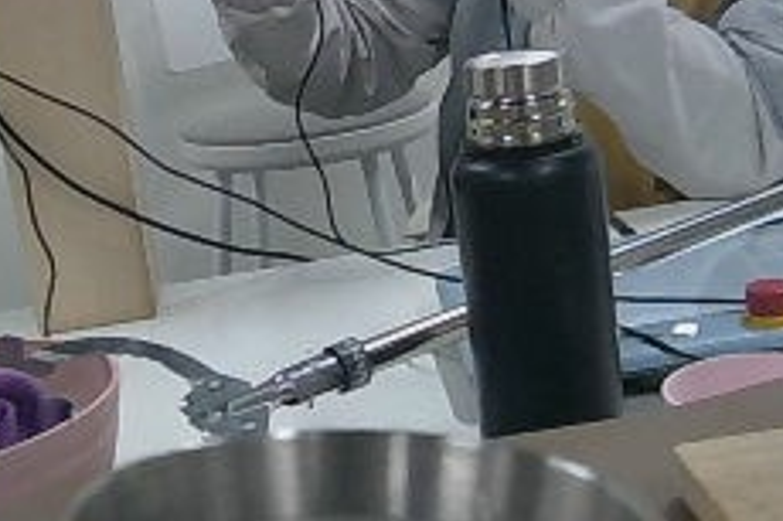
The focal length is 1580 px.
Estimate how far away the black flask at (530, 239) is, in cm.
72.5
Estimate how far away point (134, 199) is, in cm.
120.3
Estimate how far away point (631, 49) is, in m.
1.207
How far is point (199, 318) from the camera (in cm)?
118.9
